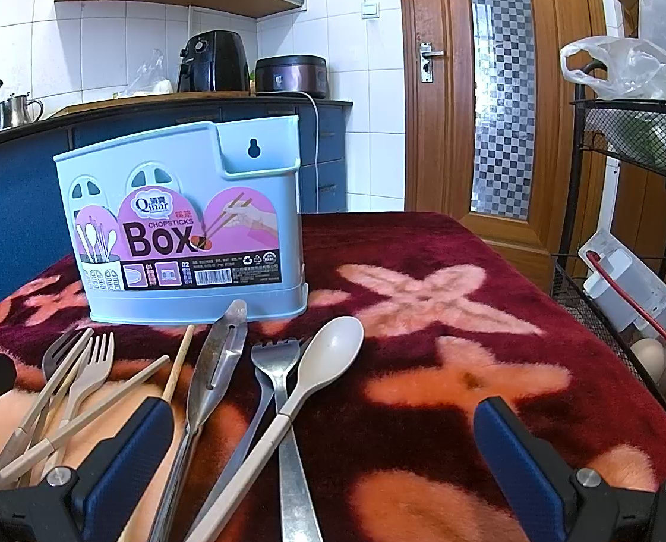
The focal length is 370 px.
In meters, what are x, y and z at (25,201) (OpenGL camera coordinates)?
(-0.607, 0.152, -0.523)

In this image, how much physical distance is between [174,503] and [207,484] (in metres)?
0.016

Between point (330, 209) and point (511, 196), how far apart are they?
791 mm

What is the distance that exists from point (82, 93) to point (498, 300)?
138.2 cm

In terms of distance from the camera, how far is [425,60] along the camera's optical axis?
51.17 inches

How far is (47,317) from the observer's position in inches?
10.27

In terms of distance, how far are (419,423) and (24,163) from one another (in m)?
0.789

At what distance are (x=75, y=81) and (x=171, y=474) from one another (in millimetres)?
1366

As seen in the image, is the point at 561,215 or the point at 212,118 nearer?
the point at 212,118

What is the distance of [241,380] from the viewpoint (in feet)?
0.592

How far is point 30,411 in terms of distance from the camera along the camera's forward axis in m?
0.128

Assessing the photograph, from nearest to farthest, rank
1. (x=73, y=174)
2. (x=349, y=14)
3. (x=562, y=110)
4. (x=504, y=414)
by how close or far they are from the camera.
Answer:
(x=504, y=414), (x=73, y=174), (x=562, y=110), (x=349, y=14)

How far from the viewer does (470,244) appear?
39.5 cm

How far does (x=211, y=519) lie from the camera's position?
0.097 metres

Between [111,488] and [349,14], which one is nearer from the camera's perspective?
[111,488]

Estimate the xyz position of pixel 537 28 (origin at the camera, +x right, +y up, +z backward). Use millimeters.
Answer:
(810, 970, -1033)

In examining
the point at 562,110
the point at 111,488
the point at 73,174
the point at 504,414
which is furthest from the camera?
the point at 562,110

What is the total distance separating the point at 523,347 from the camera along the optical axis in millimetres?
197

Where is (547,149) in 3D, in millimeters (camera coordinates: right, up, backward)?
(855, 499, -1217)

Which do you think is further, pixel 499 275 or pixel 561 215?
pixel 561 215

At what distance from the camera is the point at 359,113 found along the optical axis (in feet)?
5.127

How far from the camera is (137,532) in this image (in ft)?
0.303

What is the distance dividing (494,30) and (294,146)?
4.635ft
